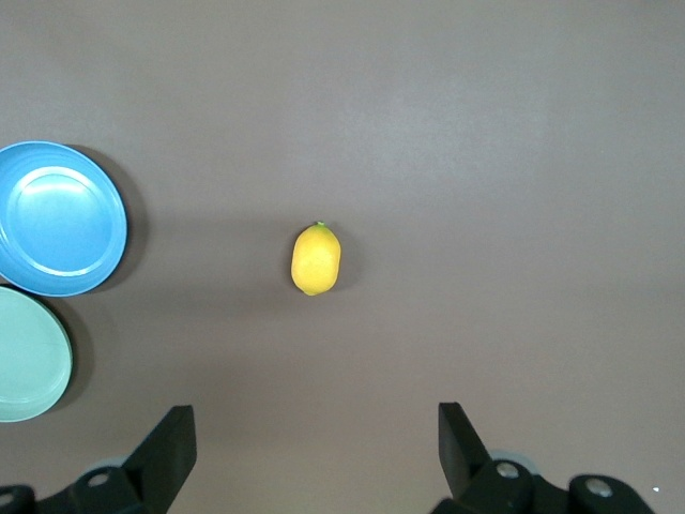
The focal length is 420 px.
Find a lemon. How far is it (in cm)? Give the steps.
Position in the image: (317, 257)
Endpoints: (316, 223), (316, 295)
Apparent span = 295 - 223 = 72 px
True span ≈ 8.8 cm
Depth = focal length · true span / apparent span = 420 · 8.8 / 72 = 51.3 cm
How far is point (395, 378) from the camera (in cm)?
59.6
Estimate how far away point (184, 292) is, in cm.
57.1
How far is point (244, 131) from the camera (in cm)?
52.4
